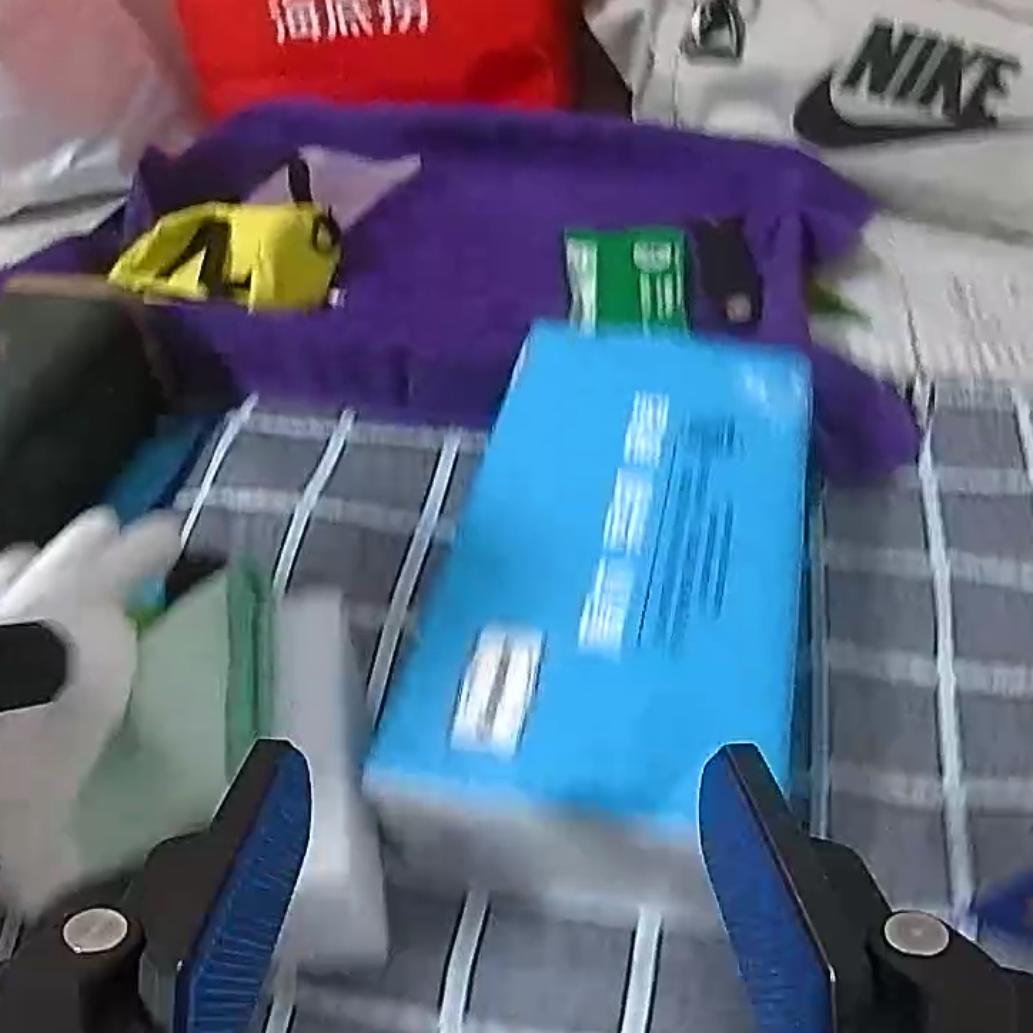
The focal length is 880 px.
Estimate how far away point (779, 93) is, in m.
0.387
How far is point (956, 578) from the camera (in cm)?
25.7
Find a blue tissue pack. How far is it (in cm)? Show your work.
Location: (609, 632)
Opposite edges: (423, 599), (797, 631)
Size in the image = √((797 − 423)² + (631 − 599)²) = 375 px
Actual size ≈ 8.6 cm
Depth = focal length × actual size / size in the image = 880 × 8.6 / 375 = 20.2 cm
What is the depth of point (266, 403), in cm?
33.8
